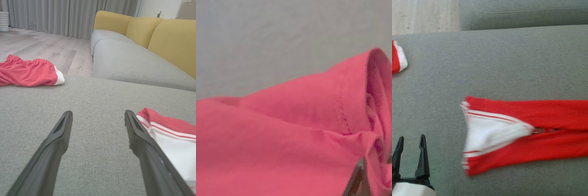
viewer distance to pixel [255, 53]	220 millimeters
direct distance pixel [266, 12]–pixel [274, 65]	78 millimeters
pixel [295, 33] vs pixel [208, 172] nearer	pixel [208, 172]
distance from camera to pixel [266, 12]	260 millimeters
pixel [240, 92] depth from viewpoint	195 millimeters
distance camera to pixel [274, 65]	205 millimeters
